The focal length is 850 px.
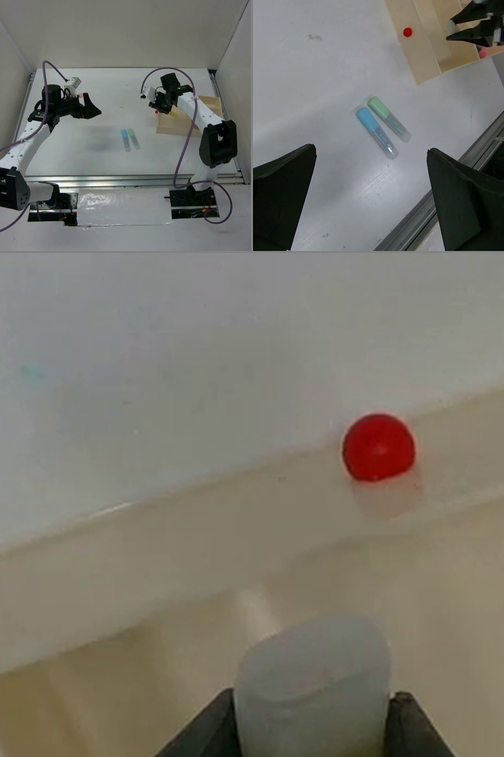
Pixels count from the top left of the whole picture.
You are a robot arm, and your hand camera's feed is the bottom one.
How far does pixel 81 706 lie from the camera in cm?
26.4

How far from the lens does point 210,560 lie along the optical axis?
0.197 metres

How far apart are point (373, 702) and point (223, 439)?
0.135 meters

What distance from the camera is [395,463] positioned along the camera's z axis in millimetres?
215

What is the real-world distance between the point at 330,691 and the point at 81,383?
5.58 inches

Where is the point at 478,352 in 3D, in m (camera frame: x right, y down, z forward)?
(0.069, -0.046, 0.255)

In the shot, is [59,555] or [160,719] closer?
[59,555]

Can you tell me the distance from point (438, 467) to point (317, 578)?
0.069 metres

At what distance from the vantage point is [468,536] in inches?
10.66

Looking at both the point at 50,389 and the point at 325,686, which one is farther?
the point at 50,389

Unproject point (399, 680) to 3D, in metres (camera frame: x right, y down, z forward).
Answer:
(0.051, 0.060, 0.283)

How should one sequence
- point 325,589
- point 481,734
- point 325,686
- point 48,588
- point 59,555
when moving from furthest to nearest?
point 481,734, point 325,589, point 59,555, point 48,588, point 325,686

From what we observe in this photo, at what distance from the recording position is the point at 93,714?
266 mm

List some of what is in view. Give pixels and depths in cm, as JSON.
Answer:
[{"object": "pale yellow stick", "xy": [311, 682], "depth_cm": 12.1}]

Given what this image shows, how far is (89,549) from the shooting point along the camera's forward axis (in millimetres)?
226

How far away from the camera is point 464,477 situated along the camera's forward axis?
0.654 ft

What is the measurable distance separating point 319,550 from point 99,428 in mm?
85

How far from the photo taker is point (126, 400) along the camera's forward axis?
24.1 cm
